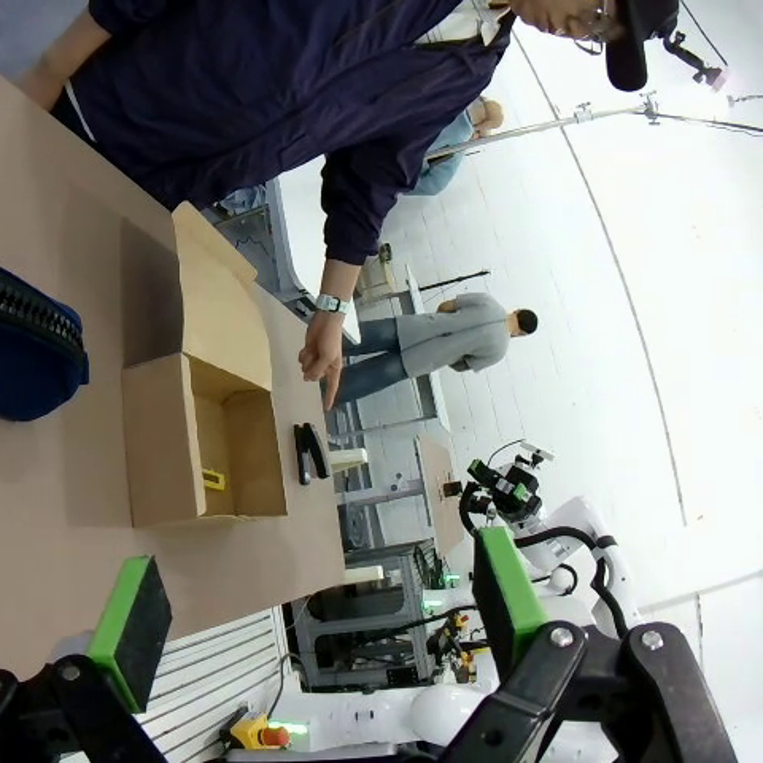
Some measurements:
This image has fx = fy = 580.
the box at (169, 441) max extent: 0.405 metres
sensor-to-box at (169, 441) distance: 0.603 metres
